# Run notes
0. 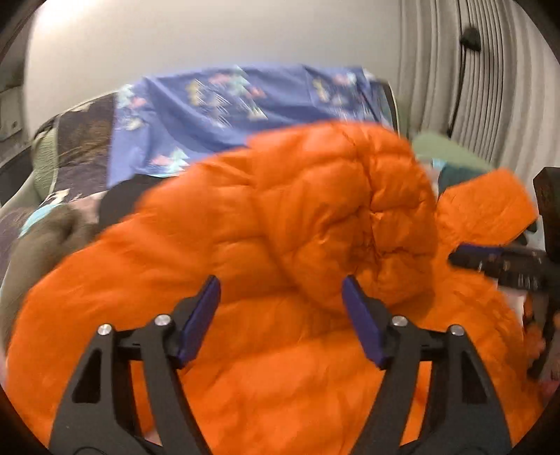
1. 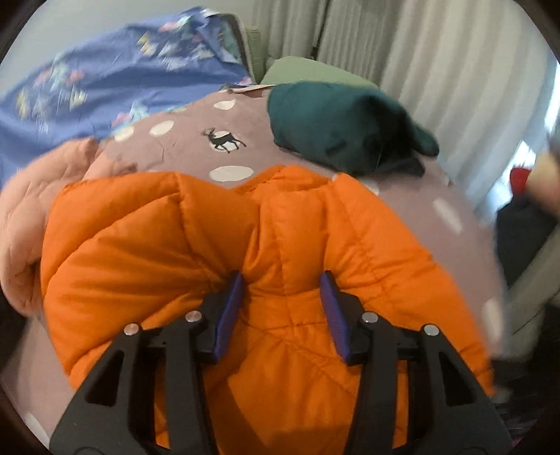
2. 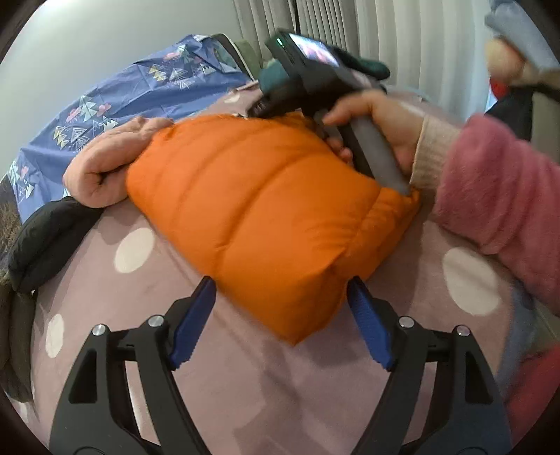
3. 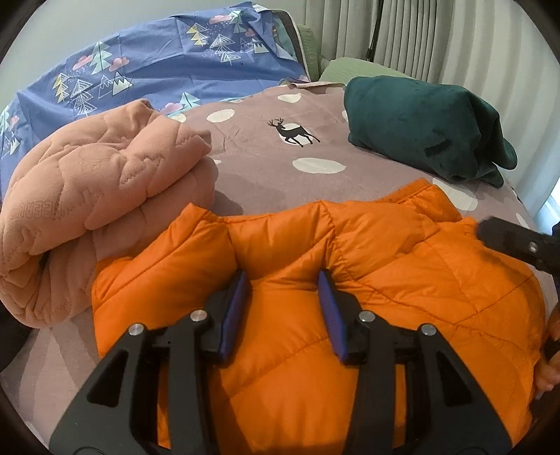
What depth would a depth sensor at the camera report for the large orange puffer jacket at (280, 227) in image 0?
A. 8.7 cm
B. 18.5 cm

B

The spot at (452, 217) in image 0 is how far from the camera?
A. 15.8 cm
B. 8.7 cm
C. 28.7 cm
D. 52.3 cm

C

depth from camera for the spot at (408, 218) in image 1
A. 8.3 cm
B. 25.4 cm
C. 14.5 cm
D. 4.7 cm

B

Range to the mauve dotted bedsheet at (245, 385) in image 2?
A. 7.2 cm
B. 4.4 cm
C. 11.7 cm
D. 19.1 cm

C

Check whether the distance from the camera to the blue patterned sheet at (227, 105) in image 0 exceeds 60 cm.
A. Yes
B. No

A

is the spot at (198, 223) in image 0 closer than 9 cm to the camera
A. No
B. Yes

A

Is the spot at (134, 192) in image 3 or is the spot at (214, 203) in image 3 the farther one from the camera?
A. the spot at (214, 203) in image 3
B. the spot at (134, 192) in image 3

A

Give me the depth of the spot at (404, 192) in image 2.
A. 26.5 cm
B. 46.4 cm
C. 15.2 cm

C

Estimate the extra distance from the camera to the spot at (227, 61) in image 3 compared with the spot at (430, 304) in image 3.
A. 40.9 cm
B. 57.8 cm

B

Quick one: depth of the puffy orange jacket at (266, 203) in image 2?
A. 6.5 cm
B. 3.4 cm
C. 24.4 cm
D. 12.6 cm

D

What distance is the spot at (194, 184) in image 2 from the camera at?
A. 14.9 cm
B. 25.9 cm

A

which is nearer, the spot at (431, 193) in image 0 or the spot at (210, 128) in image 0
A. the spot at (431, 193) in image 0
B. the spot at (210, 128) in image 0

A

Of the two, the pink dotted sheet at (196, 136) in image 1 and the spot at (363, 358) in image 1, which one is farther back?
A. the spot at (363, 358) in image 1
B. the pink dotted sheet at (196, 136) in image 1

B

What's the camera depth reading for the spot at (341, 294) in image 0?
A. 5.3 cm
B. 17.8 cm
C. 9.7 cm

B

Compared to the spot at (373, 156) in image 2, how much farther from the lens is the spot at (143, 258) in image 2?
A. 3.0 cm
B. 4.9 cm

B

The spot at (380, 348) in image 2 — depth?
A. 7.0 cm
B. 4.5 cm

A

